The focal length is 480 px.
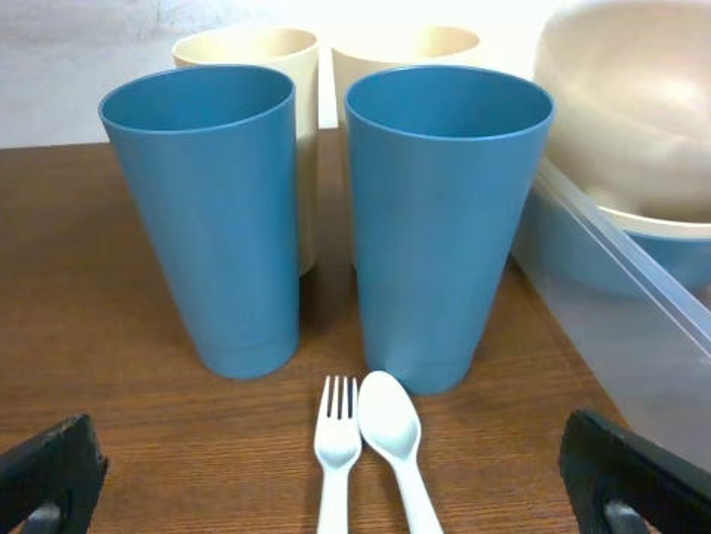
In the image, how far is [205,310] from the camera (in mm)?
262

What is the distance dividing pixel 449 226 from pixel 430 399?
0.420 feet

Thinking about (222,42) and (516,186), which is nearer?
(516,186)

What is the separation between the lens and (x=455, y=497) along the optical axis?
242 millimetres

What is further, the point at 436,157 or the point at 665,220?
the point at 665,220

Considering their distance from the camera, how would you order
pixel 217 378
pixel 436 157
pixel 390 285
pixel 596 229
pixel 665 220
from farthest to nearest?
pixel 665 220 → pixel 217 378 → pixel 596 229 → pixel 390 285 → pixel 436 157

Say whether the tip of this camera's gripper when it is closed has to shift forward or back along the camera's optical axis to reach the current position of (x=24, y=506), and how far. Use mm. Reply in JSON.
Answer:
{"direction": "back", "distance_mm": 25}

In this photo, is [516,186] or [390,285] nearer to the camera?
[516,186]

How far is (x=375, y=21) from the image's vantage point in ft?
1.759

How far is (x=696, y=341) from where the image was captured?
0.207m

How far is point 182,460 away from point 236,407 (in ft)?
0.137

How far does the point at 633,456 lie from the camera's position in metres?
0.076

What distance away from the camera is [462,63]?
264 mm

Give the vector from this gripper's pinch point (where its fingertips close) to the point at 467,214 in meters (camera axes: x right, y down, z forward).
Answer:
(0.051, -0.056, 0.105)

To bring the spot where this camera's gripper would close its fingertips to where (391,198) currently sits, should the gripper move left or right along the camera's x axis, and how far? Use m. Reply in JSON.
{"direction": "right", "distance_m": 0.020}

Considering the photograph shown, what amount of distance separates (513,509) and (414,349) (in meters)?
0.092

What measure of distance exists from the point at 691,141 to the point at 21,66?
0.635 meters

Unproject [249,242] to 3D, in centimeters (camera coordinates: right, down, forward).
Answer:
(-5.3, -1.2, 23.7)

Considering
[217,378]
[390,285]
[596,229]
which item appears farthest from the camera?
[217,378]

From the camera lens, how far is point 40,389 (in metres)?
0.294

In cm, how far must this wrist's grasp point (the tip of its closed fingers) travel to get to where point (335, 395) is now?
19.4

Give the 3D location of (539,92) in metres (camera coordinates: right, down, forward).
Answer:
(0.082, -0.078, 0.218)

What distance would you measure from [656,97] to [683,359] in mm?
187

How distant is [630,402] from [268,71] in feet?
0.873

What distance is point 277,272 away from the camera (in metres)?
0.264

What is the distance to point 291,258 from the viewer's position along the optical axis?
27.2 centimetres

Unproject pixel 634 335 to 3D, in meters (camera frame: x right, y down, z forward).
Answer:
(0.144, 0.036, 0.252)
